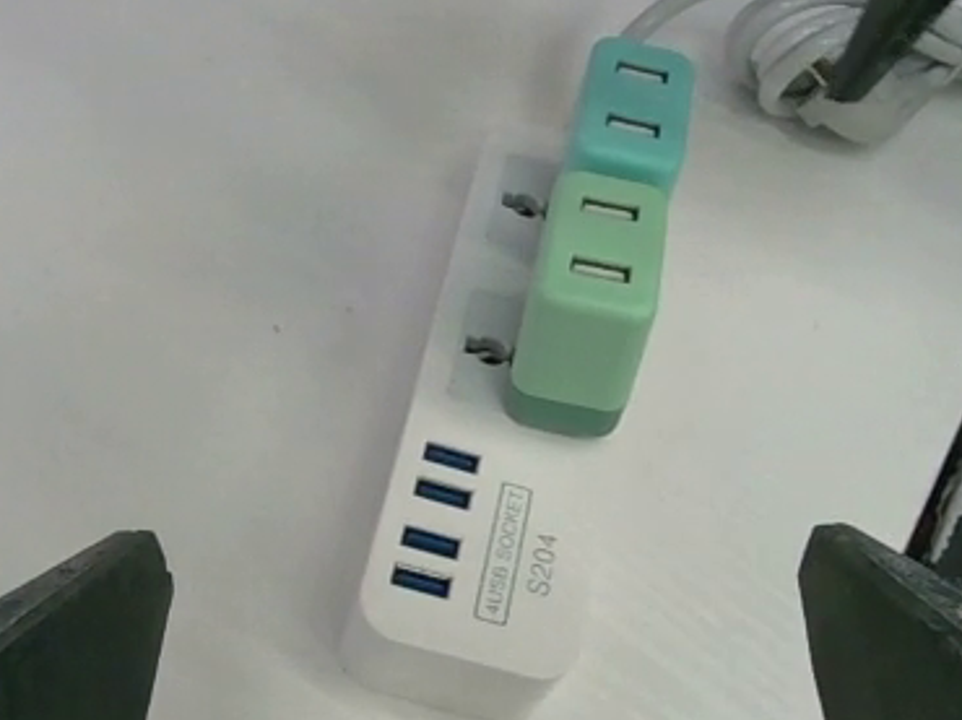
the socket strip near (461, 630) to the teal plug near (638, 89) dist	13 cm
